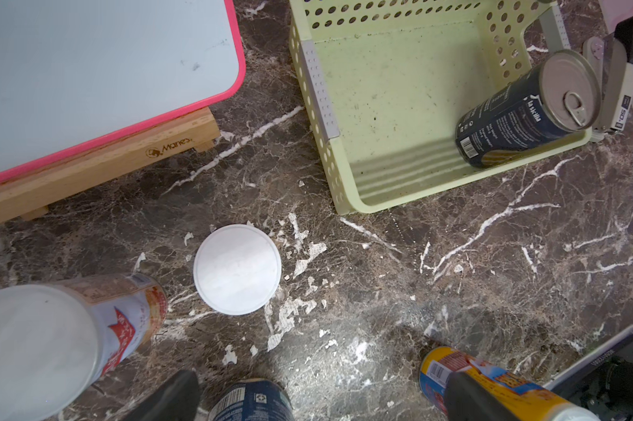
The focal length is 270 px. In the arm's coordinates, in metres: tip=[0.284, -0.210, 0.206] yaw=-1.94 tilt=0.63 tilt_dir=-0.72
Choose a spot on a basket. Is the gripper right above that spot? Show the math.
Basket: at (399, 64)
Where the gripper would land: (277, 309)
Gap right in the picture ≈ 0.146 m
Gap up in the picture ≈ 0.277 m
Picture right, in the arm's axes = (cos(yaw), sin(yaw)) = (cos(-1.94), sin(-1.94)) = (-0.361, -0.933)
Picture up, in the arm's axes = (-sin(yaw), cos(yaw)) = (0.933, -0.361)
Move = gap right × picture right + gap up × picture up = 0.146 × (-0.361, -0.933) + 0.277 × (0.933, -0.361) = (0.206, -0.236) m
New position = tip + move = (0.284, -0.210) + (0.206, -0.236) = (0.490, -0.446) m
Distance to move = √(0.206² + (-0.236)²) = 0.313 m
Lined up (within 0.02 m)? 0.313 ≥ 0.02, so no
